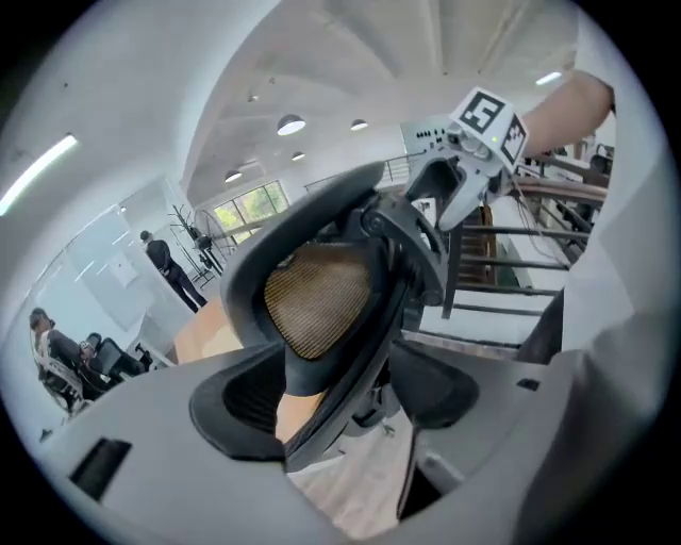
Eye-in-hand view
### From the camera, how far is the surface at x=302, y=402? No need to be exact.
13 inches

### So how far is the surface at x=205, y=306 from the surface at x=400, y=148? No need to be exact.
301 inches

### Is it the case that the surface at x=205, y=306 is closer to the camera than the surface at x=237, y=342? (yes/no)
No

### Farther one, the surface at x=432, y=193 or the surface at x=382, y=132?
The surface at x=382, y=132

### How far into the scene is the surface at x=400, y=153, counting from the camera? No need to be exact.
216 inches

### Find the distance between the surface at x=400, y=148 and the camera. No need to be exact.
212 inches

